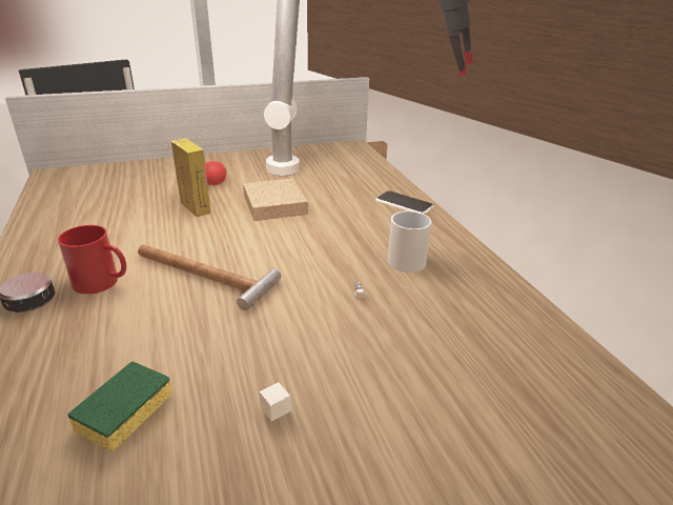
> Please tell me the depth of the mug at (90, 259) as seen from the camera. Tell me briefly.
Somewhere near 90.9 cm.
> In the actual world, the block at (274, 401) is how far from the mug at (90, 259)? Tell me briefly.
~46.5 cm
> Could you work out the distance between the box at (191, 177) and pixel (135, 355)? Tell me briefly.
The distance is about 49.4 cm.
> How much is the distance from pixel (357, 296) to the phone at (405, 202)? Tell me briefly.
Just about 43.7 cm.
